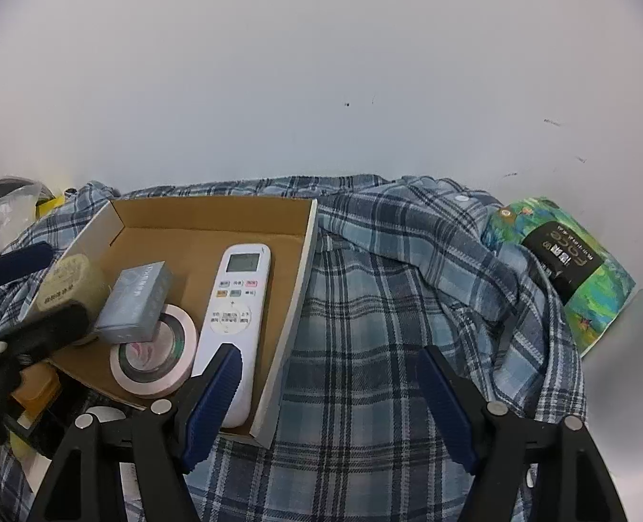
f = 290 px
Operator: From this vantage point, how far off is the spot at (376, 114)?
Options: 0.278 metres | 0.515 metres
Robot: 0.278 metres
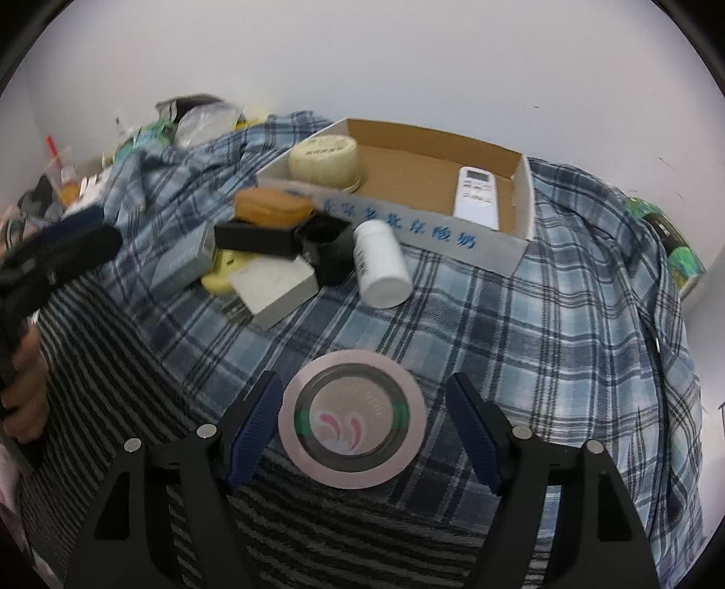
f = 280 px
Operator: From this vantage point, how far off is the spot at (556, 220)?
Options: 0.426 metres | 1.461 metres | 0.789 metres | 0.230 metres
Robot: 0.230 metres
